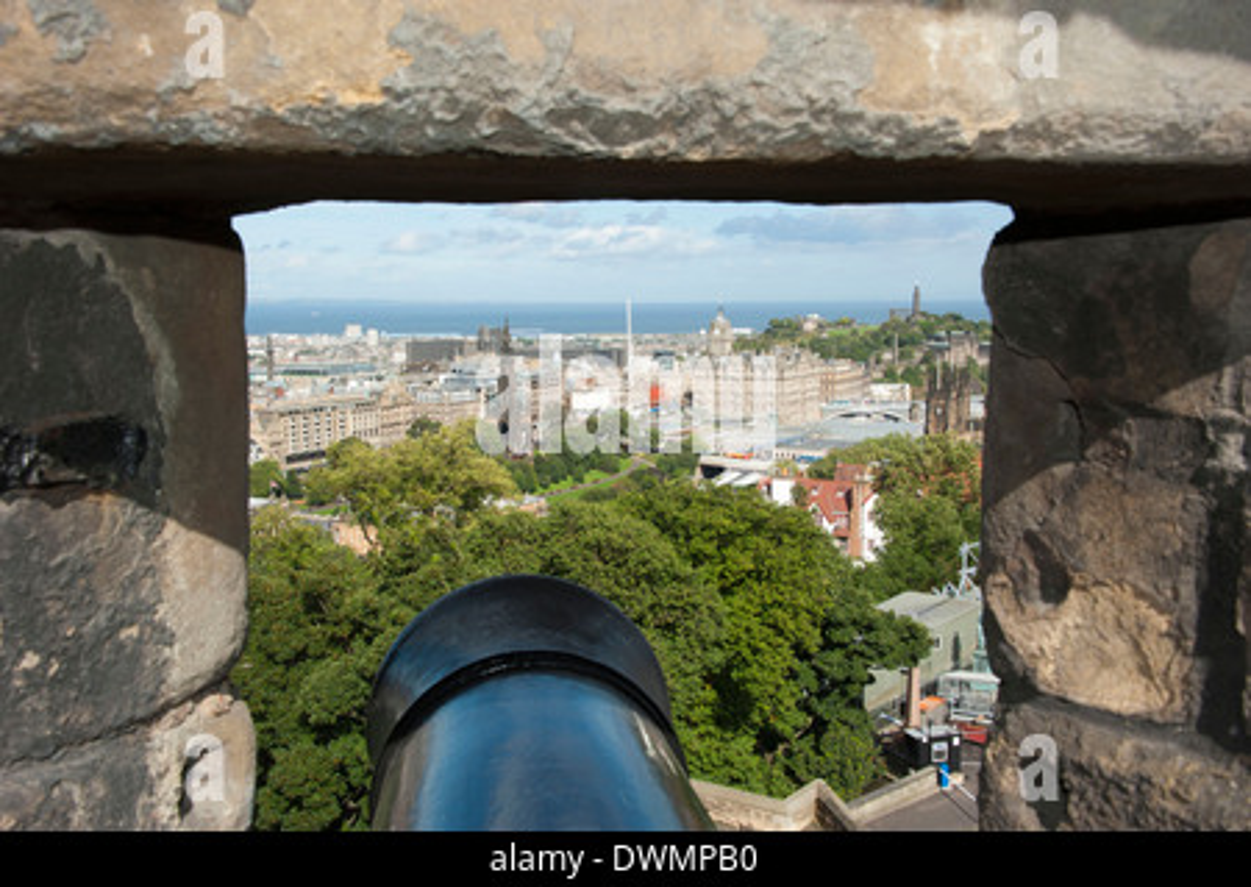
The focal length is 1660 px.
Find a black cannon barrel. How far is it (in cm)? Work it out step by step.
Position in the image: (526, 718)
Edge pixels: (373, 693), (679, 746)
Apparent size = √((679 − 373)² + (746 − 693)²) = 311 px
Physical size ≈ 36.0 cm
Distance from the camera = focal length × physical size / apparent size = 1660 × 36.0 / 311 = 192.2 cm
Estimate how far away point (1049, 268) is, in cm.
193.1
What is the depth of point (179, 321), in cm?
191.0
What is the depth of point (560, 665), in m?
1.95
